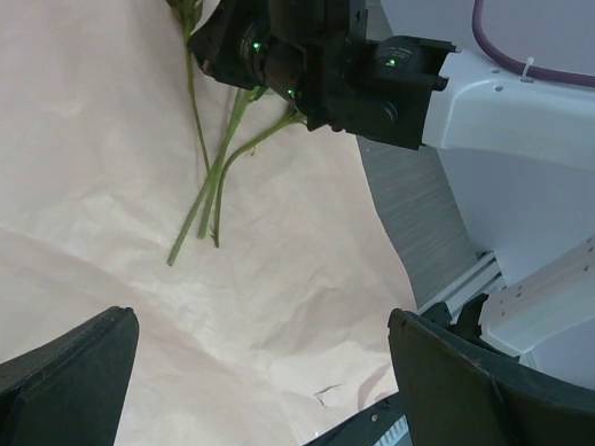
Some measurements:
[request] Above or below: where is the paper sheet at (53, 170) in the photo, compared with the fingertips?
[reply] The paper sheet at (53, 170) appears above the fingertips in the photo.
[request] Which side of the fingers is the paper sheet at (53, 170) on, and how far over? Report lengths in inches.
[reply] Roughly 7.4 in to the left.
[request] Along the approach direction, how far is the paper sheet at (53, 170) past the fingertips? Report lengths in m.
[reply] I'd say 0.232 m.
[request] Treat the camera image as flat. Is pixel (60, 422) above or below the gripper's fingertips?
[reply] Pixel (60, 422) appears below the gripper's fingertips in the camera image.
